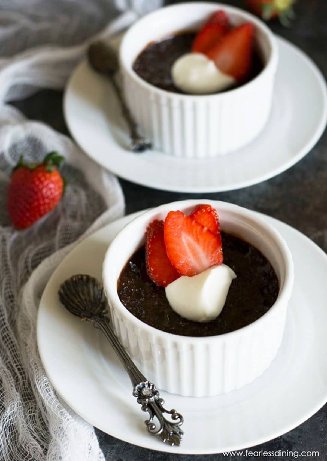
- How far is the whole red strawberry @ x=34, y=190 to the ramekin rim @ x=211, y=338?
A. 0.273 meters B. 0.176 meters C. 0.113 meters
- B. 0.176 meters
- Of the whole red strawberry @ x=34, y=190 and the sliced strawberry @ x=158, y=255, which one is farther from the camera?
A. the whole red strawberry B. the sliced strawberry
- A. the whole red strawberry
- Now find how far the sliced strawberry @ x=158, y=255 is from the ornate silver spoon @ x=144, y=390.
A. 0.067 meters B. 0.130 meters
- A. 0.067 meters
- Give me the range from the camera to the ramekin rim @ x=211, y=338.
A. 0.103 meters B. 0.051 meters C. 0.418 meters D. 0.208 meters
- C. 0.418 meters
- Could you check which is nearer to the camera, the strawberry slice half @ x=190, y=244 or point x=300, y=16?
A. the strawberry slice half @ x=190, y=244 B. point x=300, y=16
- A. the strawberry slice half @ x=190, y=244
